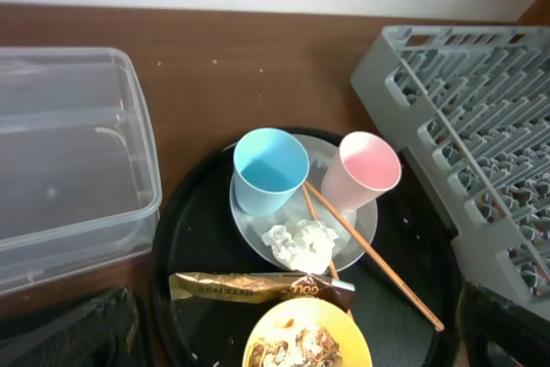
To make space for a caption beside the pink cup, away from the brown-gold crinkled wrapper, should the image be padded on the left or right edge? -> Right
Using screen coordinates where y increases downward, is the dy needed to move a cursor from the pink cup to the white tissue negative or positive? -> Positive
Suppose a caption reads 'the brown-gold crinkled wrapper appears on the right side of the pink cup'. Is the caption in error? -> Yes
